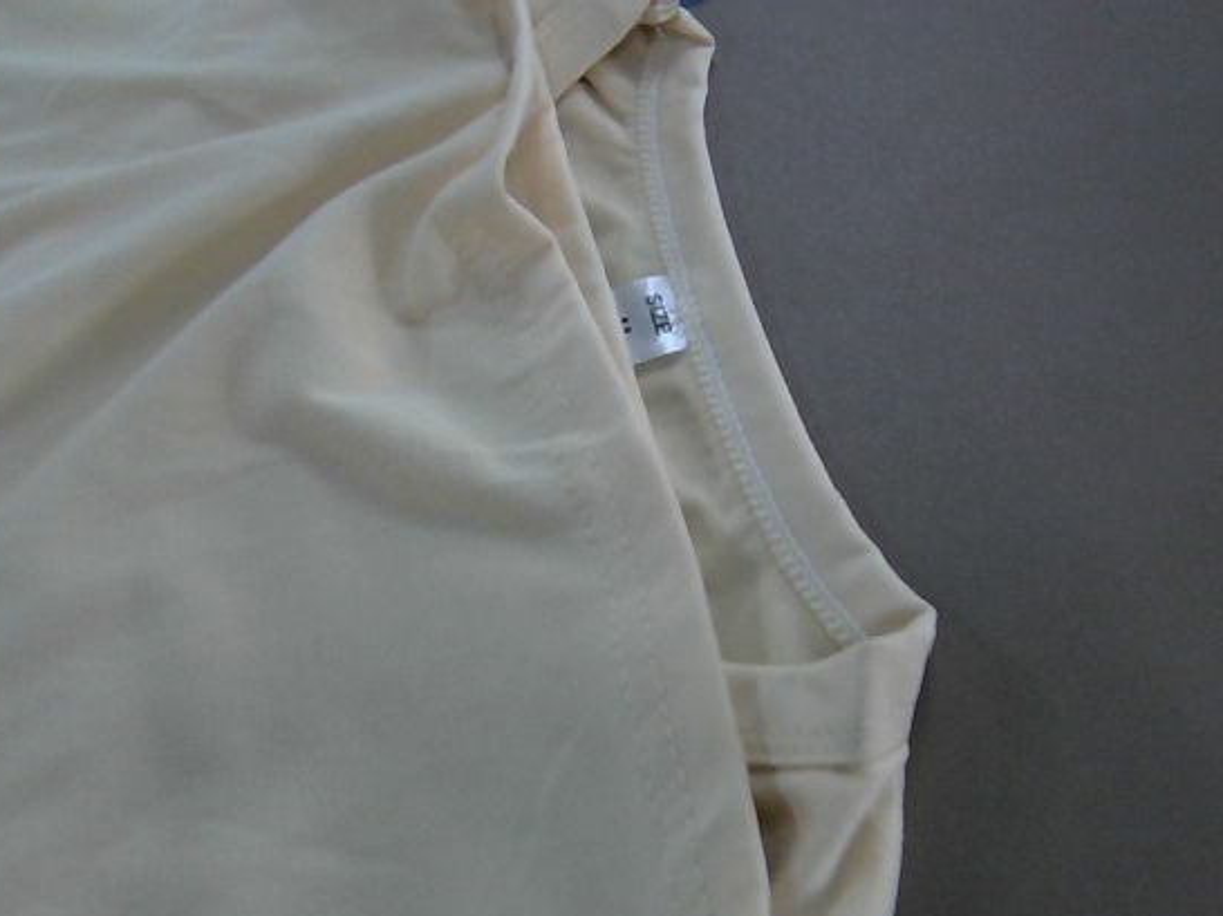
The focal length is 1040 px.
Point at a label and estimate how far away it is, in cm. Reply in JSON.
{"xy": [646, 301], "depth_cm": 22.1}
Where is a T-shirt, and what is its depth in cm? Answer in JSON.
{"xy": [428, 648], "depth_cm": 19.3}
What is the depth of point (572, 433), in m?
0.205
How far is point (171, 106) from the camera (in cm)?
24.6
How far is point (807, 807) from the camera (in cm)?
17.0
